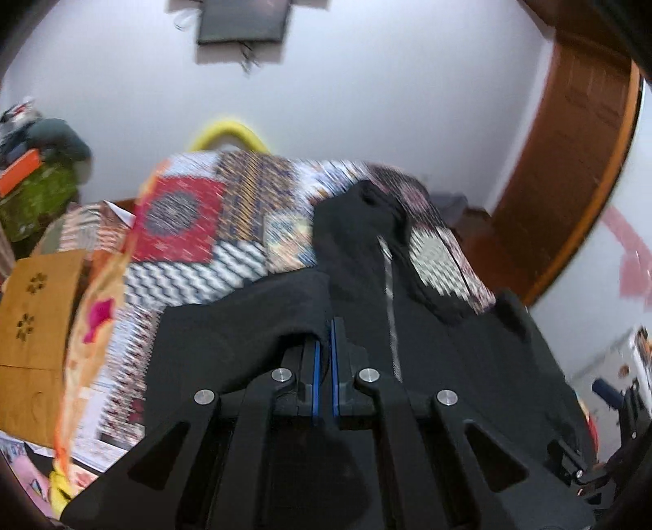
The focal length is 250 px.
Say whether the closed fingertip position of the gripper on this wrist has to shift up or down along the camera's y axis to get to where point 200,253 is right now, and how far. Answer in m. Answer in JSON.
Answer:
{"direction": "up", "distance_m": 0.049}

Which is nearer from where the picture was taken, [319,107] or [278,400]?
[278,400]

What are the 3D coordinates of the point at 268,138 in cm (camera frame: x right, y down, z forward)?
(-30.3, -64.5, 115.5)

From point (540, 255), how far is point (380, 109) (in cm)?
158.6

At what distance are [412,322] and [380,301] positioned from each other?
0.058 metres

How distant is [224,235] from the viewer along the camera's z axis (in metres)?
0.408

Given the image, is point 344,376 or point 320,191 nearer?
point 344,376

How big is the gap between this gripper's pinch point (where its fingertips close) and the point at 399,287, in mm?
258

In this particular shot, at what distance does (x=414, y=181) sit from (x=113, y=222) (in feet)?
3.172

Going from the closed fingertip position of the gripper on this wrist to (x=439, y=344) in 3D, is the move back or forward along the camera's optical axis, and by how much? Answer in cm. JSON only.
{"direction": "forward", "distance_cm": 19.8}

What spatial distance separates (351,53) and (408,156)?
74.5 cm

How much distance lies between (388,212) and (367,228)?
0.096m

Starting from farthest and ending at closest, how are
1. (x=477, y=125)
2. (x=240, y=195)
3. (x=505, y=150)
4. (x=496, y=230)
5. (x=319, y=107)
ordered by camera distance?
(x=496, y=230) > (x=505, y=150) > (x=477, y=125) > (x=319, y=107) > (x=240, y=195)

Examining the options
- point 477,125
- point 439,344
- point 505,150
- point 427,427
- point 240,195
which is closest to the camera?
point 427,427

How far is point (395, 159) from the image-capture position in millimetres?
1425

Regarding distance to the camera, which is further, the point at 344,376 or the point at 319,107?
the point at 319,107

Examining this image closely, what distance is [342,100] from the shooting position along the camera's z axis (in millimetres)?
1090

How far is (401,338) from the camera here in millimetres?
316

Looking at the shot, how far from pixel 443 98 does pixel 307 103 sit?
0.829 meters

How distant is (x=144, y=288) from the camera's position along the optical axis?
312mm

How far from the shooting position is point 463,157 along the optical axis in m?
1.503

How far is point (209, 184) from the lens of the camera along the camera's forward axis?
1.467ft

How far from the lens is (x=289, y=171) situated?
21.75 inches

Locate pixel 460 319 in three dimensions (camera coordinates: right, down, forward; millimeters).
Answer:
(227, 96, 376)

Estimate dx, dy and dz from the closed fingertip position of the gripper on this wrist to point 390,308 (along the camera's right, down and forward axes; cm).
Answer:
(8.9, 2.8, 20.8)

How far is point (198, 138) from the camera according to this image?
3.400 feet

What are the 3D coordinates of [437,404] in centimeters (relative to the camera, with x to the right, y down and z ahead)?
(3.4, 4.4, 6.3)
